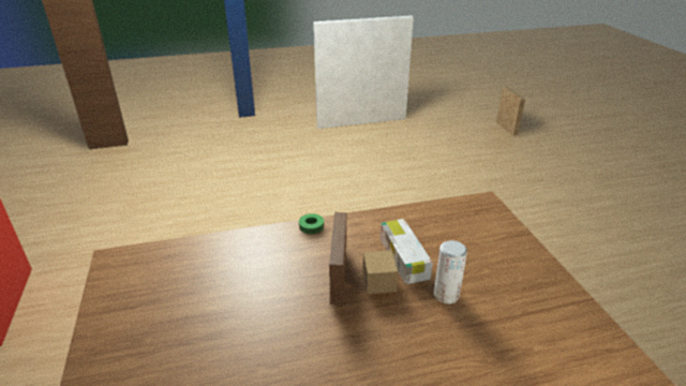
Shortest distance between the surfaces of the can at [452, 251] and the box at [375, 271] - 81 millimetres
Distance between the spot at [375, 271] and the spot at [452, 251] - 169 millimetres
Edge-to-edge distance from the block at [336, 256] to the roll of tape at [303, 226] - 79 millimetres
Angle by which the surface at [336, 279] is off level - 90 deg
